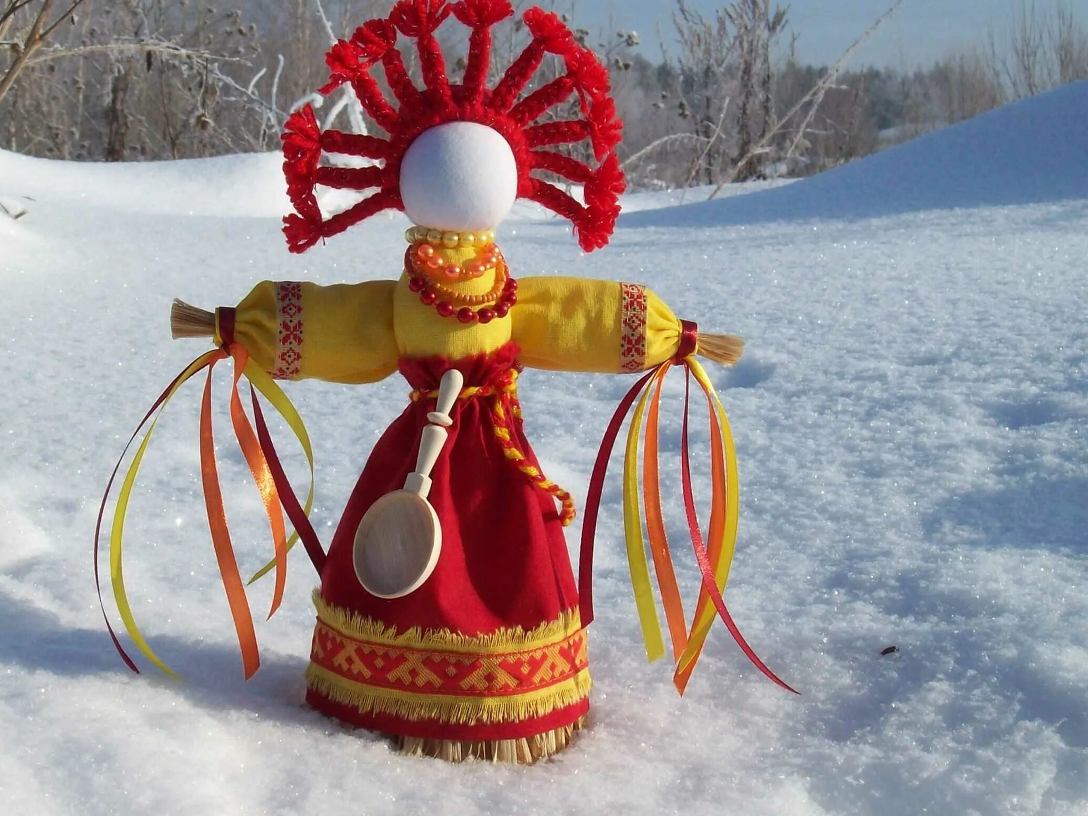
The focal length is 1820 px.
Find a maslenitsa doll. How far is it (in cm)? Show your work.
Position in the image: (458, 440)
Edge pixels: (452, 2), (463, 757)
Size in the image = sqrt((463 - 452)^2 + (757 - 2)^2) = 755 px
Real size: about 25.2 cm
Distance from the camera = focal length * real size / size in the image = 1820 * 25.2 / 755 = 60.7 cm
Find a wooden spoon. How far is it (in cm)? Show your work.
Position in the image: (407, 515)
Edge pixels: (377, 597), (456, 370)
Size in the image = sqrt((456 - 377)^2 + (597 - 370)^2) = 240 px
Real size: about 7.7 cm
Distance from the camera = focal length * real size / size in the image = 1820 * 7.7 / 240 = 58.4 cm
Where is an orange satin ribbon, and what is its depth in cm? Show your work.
Position in the image: (222, 534)
Edge pixels: (209, 364), (247, 676)
Size in the image = sqrt((247 - 209)^2 + (676 - 364)^2) = 314 px
Real size: about 10.7 cm
Distance from the camera = focal length * real size / size in the image = 1820 * 10.7 / 314 = 62.0 cm
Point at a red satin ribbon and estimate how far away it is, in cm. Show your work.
Position in the image: (704, 551)
Edge pixels: (685, 368), (786, 690)
Size in the image = sqrt((786 - 685)^2 + (690 - 368)^2) = 337 px
Real size: about 11.3 cm
Distance from the camera = focal length * real size / size in the image = 1820 * 11.3 / 337 = 61.0 cm
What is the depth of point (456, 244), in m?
0.60
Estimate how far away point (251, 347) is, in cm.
61.2
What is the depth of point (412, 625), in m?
0.58
